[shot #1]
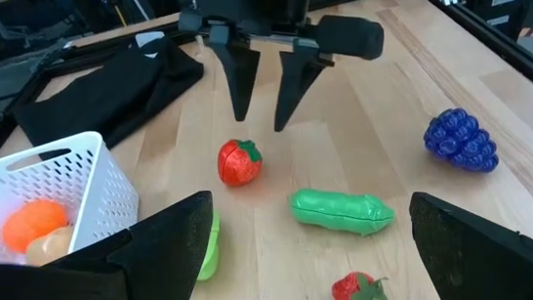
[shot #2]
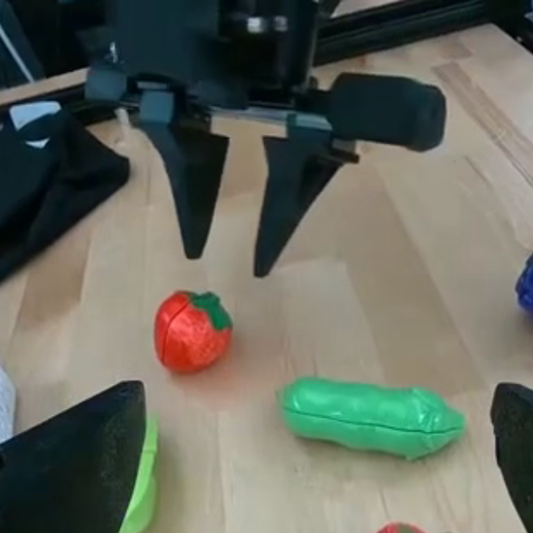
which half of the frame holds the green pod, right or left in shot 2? right
